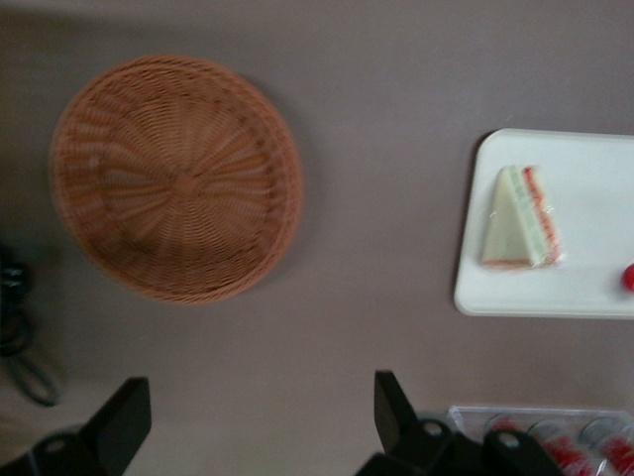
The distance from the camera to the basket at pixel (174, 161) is 48.9 cm.
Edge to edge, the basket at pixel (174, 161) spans 28.9 cm.
